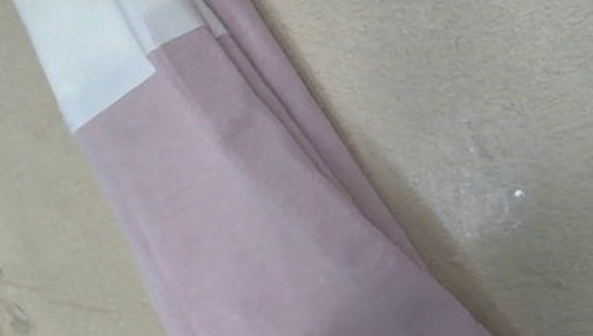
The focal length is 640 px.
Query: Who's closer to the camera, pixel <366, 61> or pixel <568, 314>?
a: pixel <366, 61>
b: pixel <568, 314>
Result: b
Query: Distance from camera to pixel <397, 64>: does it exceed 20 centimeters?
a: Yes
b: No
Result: b
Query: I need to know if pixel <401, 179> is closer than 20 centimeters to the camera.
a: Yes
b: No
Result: a
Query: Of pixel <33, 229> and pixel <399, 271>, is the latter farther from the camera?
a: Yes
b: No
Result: b
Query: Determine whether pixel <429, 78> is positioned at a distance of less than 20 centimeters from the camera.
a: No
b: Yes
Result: b
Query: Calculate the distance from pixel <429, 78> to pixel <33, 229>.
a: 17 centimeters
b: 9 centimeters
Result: a
